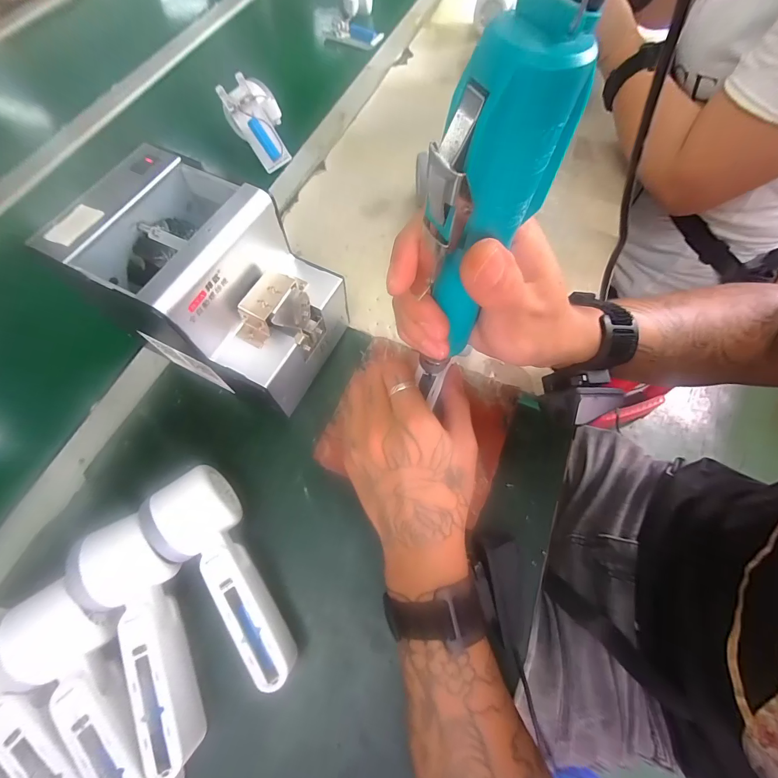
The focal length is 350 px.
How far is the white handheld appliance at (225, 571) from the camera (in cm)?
27.3
